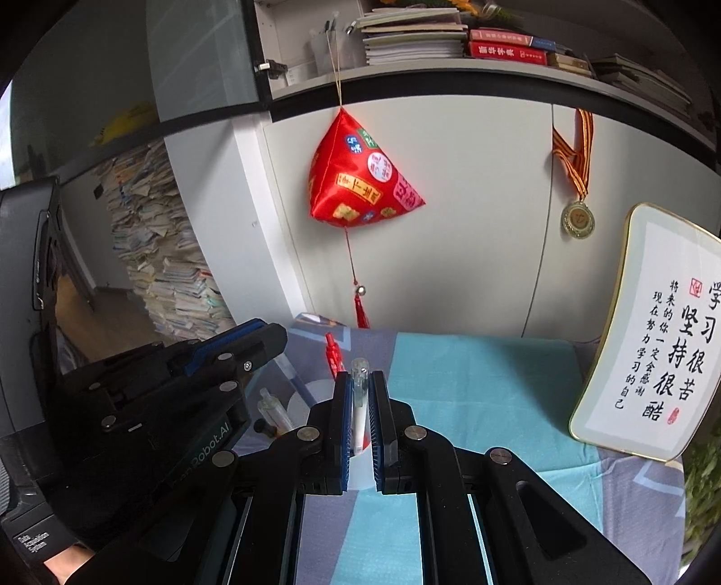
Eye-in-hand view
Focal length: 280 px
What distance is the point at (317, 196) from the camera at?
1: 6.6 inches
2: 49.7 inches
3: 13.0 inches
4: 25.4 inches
3
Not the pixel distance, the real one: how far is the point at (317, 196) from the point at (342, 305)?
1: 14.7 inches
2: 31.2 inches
1
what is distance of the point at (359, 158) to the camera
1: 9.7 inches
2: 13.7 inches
2
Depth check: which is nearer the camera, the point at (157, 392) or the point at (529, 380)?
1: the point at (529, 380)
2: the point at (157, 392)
2
